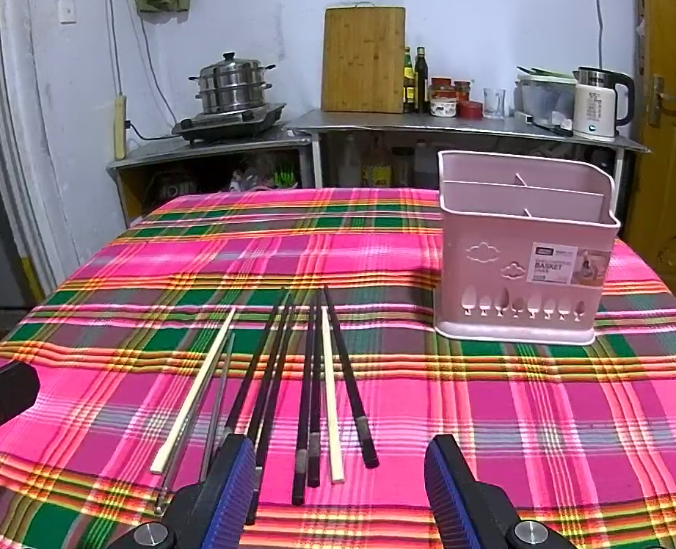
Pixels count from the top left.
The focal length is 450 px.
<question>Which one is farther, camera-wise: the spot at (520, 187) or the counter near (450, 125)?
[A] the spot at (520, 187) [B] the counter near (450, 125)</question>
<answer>B</answer>
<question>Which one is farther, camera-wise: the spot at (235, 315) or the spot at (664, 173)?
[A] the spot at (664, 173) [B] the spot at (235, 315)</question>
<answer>A</answer>
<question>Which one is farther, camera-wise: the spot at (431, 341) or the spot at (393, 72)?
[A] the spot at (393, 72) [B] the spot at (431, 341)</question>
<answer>A</answer>
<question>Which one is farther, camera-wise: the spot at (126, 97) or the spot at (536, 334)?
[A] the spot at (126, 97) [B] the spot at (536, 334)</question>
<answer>A</answer>
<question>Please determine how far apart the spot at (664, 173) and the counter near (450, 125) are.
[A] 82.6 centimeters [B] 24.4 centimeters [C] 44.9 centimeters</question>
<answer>A</answer>
